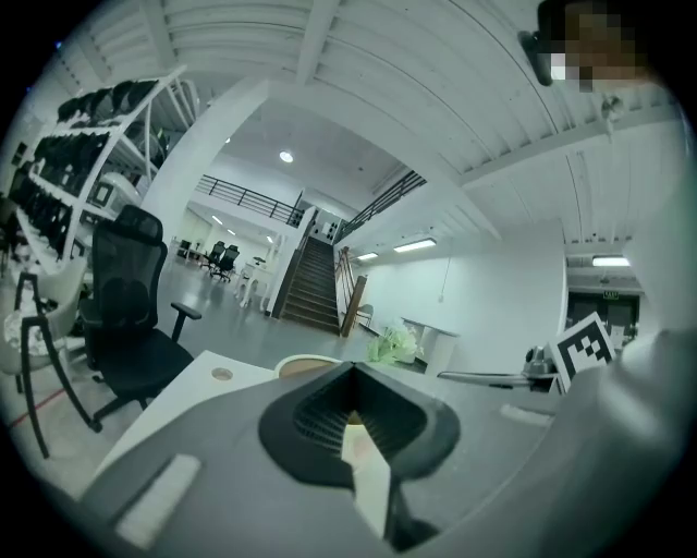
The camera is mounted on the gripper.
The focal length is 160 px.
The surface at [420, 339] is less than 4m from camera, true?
Yes
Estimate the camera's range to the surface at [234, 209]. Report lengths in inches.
168.9
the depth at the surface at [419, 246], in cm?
288.4
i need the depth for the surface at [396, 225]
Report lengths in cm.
299.7
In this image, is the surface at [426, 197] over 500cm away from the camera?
No
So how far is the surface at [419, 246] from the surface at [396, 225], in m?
0.602
